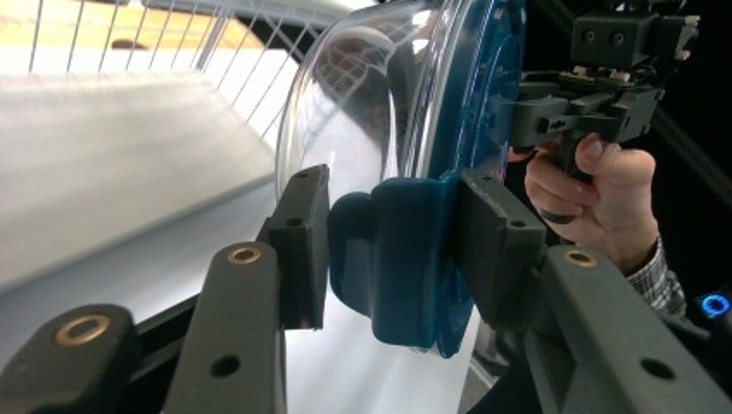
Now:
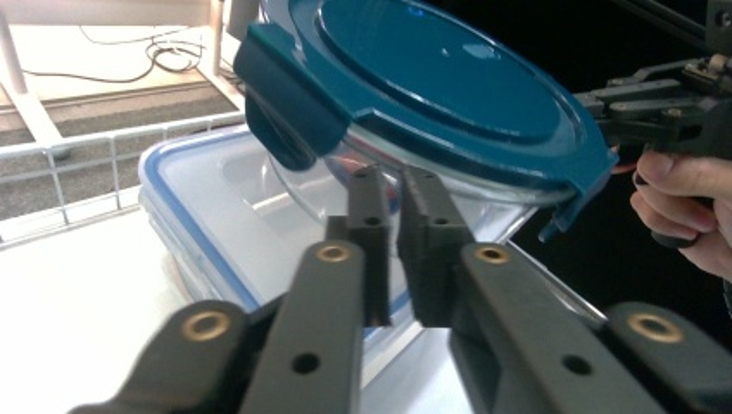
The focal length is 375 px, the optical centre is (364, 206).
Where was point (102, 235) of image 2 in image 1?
out of view
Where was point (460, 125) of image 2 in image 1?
moved
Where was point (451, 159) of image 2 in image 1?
moved
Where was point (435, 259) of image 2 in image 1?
on the gripper
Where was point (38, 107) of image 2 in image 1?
out of view
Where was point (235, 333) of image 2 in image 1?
on the gripper
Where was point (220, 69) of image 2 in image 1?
out of view
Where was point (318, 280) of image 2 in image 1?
on the gripper
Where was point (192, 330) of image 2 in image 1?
on the gripper
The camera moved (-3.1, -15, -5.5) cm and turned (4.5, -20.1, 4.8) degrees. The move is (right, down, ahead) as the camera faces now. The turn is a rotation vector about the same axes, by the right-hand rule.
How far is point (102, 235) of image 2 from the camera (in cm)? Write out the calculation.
Same point in image 1: out of view, so can't triangulate
Depth by eye ≈ 40.7 cm
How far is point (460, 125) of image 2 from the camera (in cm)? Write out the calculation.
Same point in image 1: it moved, so can't triangulate
Depth by eye ≈ 13.6 cm
